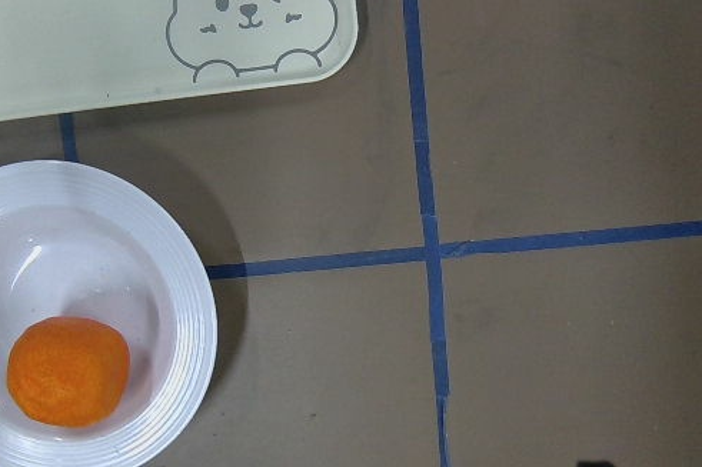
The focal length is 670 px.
Would a negative result for the width of the round plate at pixel x=35, y=240 minus the width of the orange at pixel x=69, y=360 indicate a calculation mistake?
Answer: yes
Suppose the round plate at pixel x=35, y=240 and the orange at pixel x=69, y=360 traded containers that were each made to measure. Which would end up not fitting, the orange at pixel x=69, y=360 or the round plate at pixel x=35, y=240?
Answer: the round plate
With 12 o'clock as straight ahead, which is closer to the direction of the orange at pixel x=69, y=360 for a viewer in front of the camera looking back at it: 3 o'clock or 9 o'clock?
Answer: 3 o'clock
